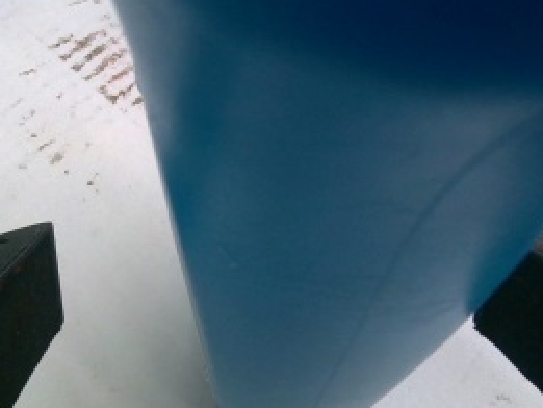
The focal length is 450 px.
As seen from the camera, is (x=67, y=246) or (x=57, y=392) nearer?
(x=57, y=392)

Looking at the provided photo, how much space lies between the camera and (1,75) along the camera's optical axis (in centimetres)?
22.5

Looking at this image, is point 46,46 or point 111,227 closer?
point 111,227

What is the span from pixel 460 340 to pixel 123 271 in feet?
0.420

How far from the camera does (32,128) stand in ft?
0.683

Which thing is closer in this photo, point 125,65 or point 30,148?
point 30,148

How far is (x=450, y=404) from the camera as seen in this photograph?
0.157m

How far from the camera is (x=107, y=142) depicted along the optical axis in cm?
20.6

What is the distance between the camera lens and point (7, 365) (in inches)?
2.69

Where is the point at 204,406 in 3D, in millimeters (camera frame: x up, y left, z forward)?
(-69, 23, 150)

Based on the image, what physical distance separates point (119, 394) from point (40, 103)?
149 millimetres

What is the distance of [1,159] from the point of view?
0.197 m

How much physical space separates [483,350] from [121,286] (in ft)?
0.441

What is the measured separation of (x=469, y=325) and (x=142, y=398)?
4.72 inches

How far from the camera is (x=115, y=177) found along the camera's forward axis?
7.72 inches

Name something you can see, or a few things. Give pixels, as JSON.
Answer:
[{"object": "bottle", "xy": [367, 205]}]

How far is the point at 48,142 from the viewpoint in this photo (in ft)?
0.670

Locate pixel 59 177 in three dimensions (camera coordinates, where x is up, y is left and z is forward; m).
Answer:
(0.012, 0.095, 0.194)
